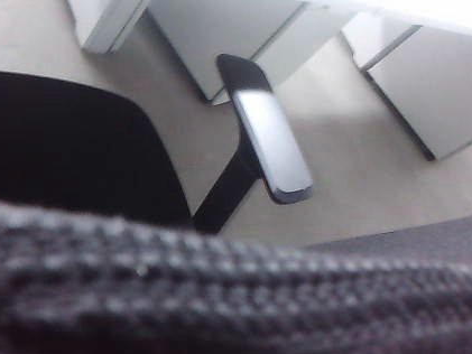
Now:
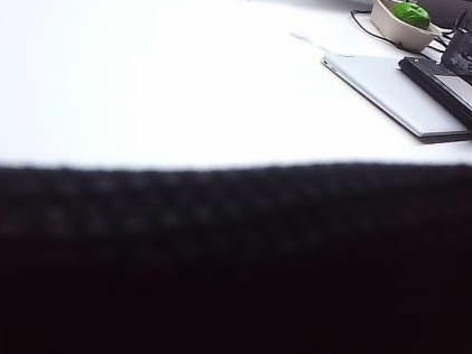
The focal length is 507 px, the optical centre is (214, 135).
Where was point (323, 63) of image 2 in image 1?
out of view
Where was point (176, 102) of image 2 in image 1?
out of view
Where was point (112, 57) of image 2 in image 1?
out of view
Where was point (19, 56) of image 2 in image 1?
out of view
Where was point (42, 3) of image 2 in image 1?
out of view
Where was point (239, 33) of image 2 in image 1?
out of view
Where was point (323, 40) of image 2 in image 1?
out of view
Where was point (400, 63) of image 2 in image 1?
out of view
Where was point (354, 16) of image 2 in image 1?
out of view
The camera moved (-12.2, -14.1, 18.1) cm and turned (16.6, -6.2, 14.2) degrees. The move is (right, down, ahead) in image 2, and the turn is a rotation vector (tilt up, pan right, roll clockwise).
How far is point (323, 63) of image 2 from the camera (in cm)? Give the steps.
In image 1: out of view, so can't triangulate
Depth by eye ≈ 81.5 cm
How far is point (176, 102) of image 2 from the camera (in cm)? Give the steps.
In image 1: out of view, so can't triangulate
Depth by eye ≈ 54.5 cm
